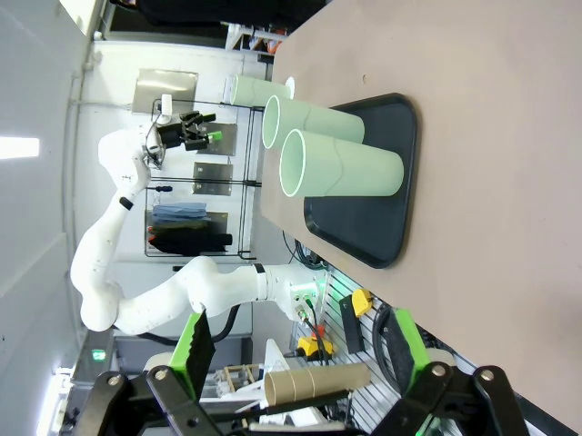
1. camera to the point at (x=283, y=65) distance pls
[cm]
94 centimetres
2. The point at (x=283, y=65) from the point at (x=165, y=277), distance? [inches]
152 inches
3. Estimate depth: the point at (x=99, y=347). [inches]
158 inches
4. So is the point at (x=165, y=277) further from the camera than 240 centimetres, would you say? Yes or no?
yes
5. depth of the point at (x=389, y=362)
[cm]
68 centimetres
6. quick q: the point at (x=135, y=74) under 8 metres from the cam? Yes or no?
yes
